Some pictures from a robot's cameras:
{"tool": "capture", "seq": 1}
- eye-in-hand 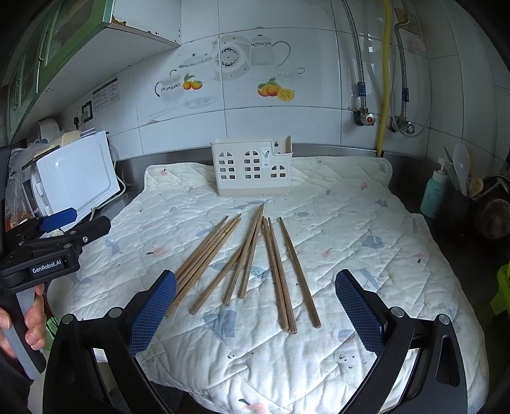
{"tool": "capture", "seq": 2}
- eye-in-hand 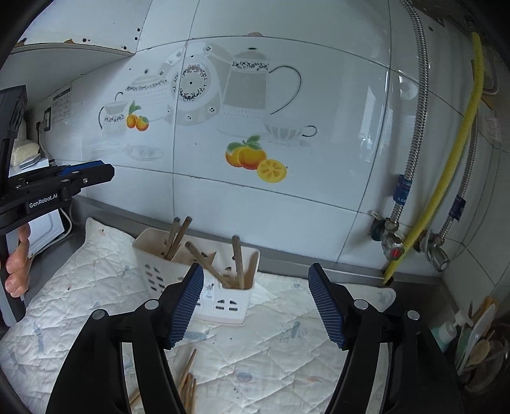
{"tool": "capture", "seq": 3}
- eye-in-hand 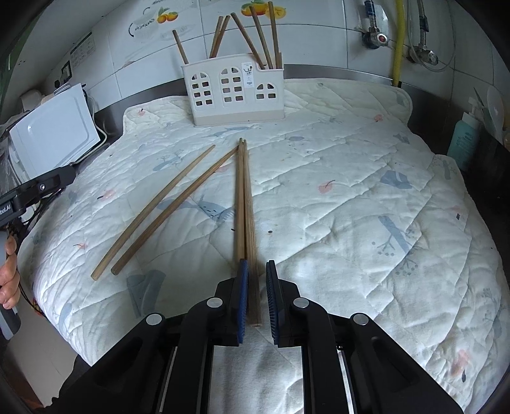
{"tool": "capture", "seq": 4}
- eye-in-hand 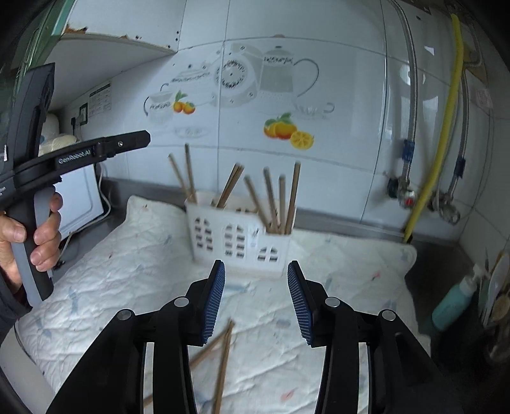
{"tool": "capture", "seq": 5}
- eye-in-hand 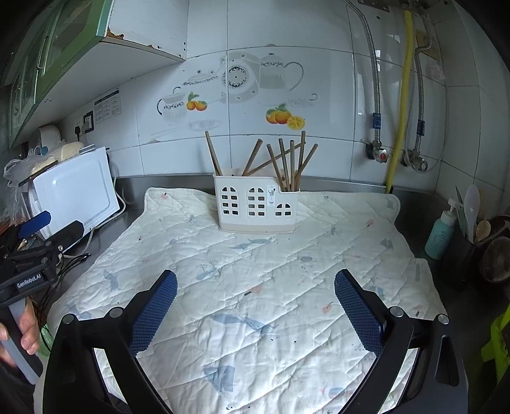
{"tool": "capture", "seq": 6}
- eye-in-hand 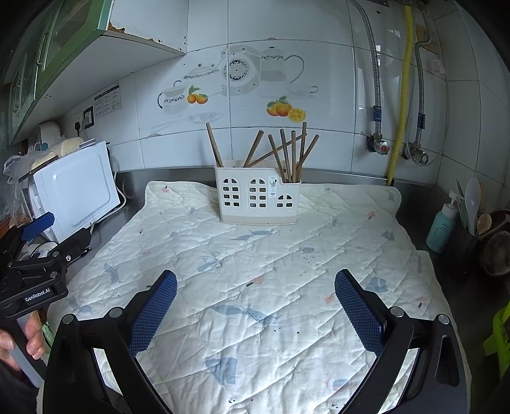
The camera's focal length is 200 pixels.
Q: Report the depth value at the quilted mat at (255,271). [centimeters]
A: ~34.1 cm
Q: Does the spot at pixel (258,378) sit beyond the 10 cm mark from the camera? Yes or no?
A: yes
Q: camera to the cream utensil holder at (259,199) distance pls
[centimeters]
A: ~44.4 cm
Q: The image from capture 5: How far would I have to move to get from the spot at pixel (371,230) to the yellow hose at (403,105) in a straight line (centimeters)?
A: ~34.4 cm
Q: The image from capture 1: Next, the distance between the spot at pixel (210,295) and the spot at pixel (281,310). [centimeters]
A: ~9.6 cm
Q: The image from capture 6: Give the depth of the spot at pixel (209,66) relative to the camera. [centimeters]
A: ~40.6 cm
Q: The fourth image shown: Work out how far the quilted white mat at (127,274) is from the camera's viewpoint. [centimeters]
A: ~33.9 cm
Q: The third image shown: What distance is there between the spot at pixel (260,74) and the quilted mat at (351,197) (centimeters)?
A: ~27.6 cm
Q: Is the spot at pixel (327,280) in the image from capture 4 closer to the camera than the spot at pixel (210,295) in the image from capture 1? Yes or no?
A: no
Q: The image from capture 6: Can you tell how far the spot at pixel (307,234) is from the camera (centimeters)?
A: ~43.4 cm
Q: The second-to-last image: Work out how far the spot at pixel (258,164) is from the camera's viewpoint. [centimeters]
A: ~52.3 cm
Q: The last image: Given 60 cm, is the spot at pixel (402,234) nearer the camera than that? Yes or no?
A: yes
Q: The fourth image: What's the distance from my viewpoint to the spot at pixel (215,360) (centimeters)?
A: ~21.9 cm
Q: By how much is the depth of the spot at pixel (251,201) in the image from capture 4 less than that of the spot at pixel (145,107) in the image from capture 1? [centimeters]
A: 14.0 cm
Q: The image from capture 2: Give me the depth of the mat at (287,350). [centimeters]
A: ~28.2 cm
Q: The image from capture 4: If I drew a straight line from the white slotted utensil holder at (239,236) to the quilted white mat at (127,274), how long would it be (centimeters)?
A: ~25.7 cm
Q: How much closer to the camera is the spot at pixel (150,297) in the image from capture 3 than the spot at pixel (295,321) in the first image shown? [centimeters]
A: 7.9 cm
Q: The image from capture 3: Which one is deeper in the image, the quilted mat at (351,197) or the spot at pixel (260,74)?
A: the spot at pixel (260,74)
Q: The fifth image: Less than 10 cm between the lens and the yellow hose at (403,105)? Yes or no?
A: no
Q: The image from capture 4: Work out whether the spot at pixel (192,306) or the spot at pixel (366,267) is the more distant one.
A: the spot at pixel (366,267)
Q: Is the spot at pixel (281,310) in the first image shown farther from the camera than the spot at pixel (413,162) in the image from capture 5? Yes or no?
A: no
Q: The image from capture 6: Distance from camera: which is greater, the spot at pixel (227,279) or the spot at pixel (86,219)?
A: the spot at pixel (86,219)
